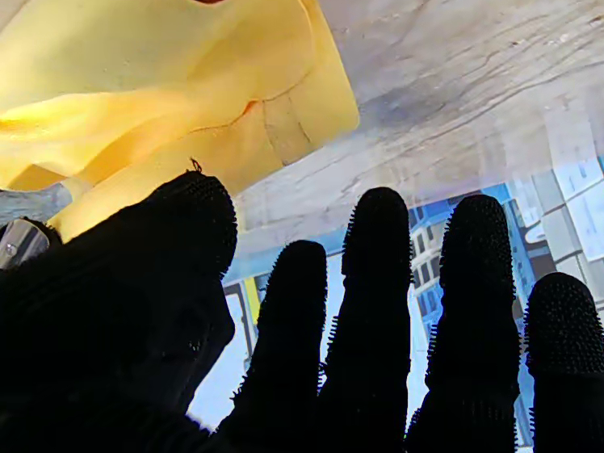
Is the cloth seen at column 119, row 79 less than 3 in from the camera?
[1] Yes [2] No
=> 2
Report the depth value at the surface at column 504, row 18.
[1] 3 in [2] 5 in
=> 2
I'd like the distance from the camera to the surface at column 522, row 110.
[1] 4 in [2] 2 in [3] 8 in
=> 3
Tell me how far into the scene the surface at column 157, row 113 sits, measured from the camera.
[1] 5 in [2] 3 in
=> 1
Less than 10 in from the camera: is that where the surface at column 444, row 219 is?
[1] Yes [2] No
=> 2
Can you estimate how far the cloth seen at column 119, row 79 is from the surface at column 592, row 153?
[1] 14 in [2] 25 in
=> 1
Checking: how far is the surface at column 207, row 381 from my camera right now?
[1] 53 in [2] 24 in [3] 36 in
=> 2
